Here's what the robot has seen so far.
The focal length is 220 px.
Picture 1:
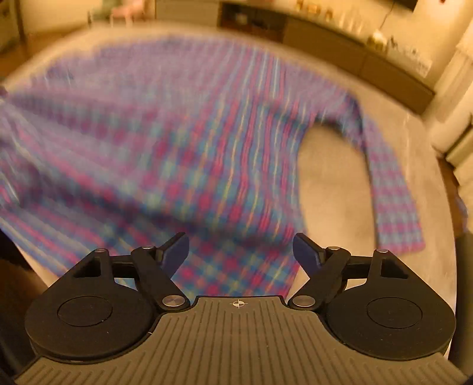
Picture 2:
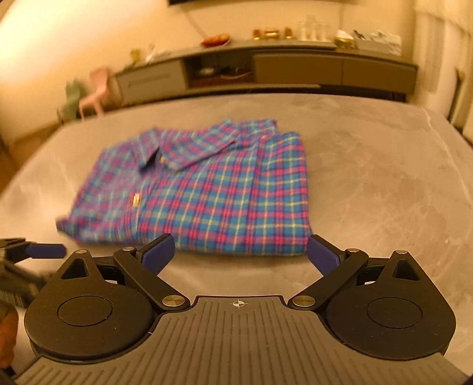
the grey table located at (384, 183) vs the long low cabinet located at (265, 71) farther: the long low cabinet
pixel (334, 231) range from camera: 22.9 centimetres
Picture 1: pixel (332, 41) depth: 113.9 centimetres
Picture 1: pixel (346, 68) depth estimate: 125.7 centimetres
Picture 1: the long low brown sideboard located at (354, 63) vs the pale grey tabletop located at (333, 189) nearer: the pale grey tabletop
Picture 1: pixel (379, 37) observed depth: 112.7 centimetres
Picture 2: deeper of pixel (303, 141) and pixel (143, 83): pixel (143, 83)
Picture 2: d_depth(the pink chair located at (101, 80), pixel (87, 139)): 121.3 centimetres
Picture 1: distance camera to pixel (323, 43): 118.2 centimetres
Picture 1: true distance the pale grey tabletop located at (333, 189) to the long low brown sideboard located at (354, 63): 144.5 centimetres
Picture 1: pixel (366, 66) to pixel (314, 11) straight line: 59.1 centimetres
